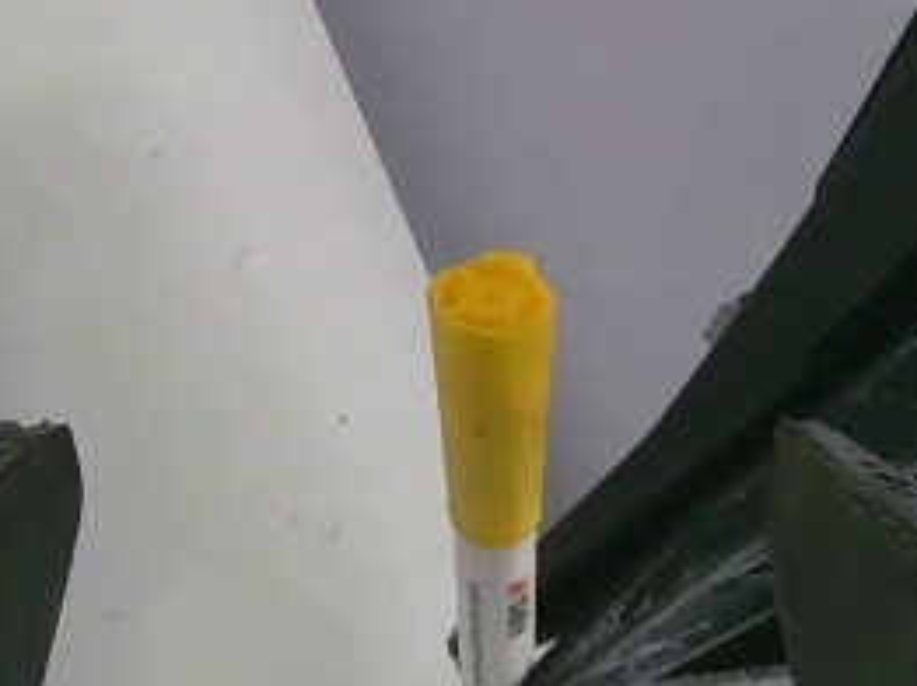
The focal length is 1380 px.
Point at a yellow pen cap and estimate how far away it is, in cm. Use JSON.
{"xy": [491, 306], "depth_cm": 13.8}
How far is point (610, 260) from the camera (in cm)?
65.1
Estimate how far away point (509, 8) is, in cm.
62.8
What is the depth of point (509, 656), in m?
0.185
